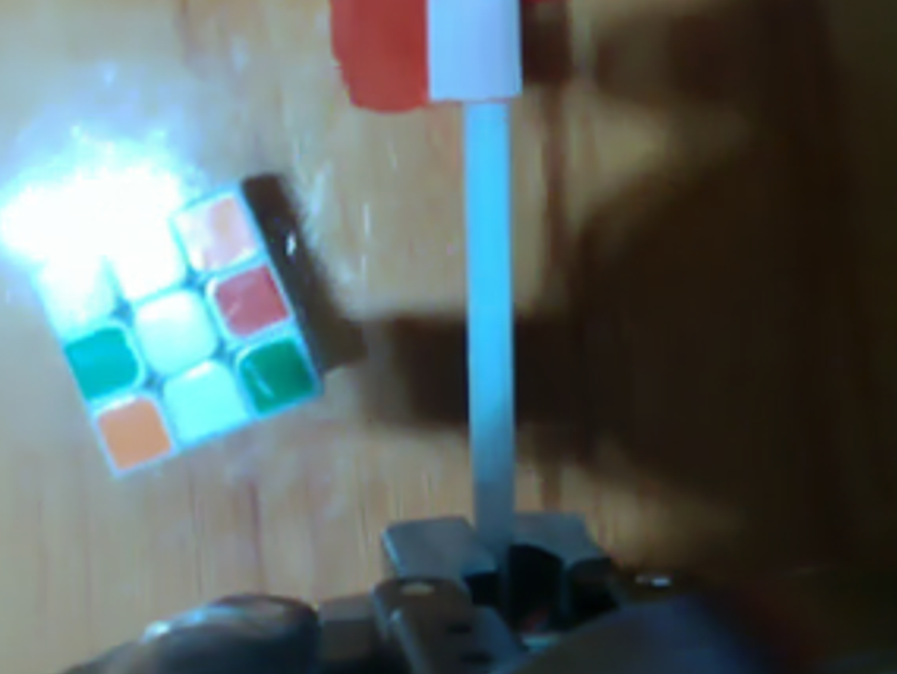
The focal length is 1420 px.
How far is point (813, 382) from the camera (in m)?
0.384
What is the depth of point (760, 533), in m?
0.387
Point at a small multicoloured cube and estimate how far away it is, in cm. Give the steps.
Position in the image: (174, 313)
Edges: (75, 373), (285, 288)
Size in pixels = √((285 − 75)² + (373 − 288)²) = 227 px
Physical size ≈ 5.4 cm
Depth = focal length × physical size ÷ size in pixels = 1420 × 5.4 ÷ 227 = 33.8 cm
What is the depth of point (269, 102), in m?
0.388
